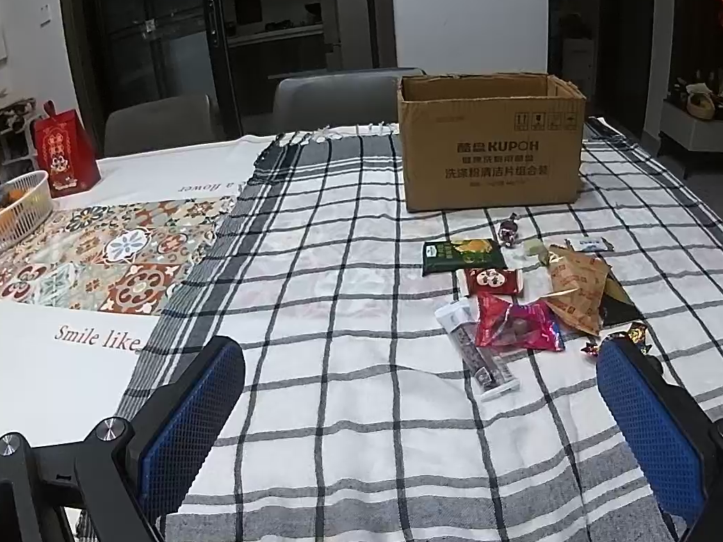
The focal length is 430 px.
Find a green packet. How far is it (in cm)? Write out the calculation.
Location: (473, 251)
Endpoints: (423, 258), (500, 251)
Size in pixels = sqrt((500 - 423)^2 + (258 - 251)^2) = 77 px
Physical size ≈ 8.6 cm
Distance = focal length * physical size / size in pixels = 430 * 8.6 / 77 = 48.0 cm
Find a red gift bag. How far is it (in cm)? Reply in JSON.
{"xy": [64, 149], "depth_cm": 68.6}
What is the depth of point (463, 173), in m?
0.54
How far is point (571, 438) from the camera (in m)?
0.27
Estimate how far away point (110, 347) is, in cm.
35.2
